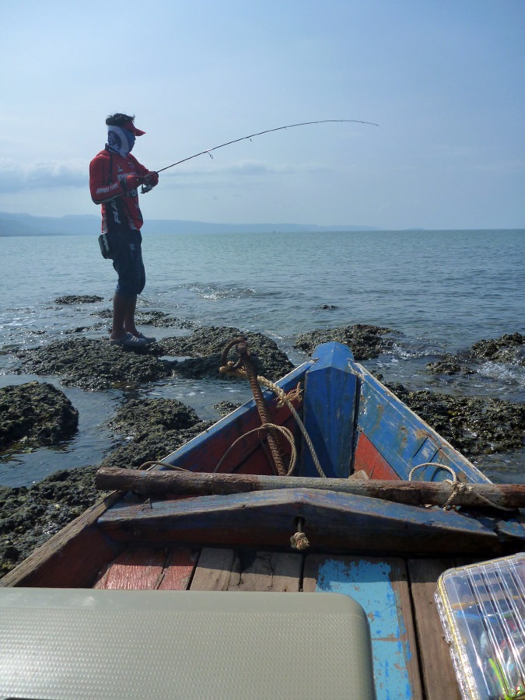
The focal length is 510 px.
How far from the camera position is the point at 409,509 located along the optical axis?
85.7 inches

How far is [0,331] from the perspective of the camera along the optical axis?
12.4 m

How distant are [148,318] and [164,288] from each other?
9100 mm

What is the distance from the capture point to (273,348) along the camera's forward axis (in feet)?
29.1

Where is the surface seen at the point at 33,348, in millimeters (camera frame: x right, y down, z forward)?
(-4464, -23, 9977)

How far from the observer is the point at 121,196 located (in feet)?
25.0

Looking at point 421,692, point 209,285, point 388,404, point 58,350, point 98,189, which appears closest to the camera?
point 421,692

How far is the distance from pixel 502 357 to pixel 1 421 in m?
8.74

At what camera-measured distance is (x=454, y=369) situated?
9.27 m

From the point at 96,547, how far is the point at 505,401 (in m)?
6.64

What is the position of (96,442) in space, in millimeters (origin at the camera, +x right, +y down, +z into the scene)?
(-1881, 1046, 5801)

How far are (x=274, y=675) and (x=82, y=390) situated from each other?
7101 millimetres

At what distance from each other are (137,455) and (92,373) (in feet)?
11.2

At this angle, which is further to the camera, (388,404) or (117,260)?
(117,260)

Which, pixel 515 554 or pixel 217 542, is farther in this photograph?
pixel 217 542

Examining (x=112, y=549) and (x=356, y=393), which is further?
(x=356, y=393)

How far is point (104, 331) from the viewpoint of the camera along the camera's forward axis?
12016mm

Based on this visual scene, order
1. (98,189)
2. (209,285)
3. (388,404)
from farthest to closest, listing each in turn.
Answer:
(209,285) → (98,189) → (388,404)

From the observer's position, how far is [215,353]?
920cm

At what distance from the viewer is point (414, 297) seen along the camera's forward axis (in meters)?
18.9

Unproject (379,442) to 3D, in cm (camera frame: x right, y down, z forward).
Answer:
(90, 71, 391)

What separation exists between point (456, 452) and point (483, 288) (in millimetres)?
20377

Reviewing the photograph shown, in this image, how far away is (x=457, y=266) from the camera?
109 feet
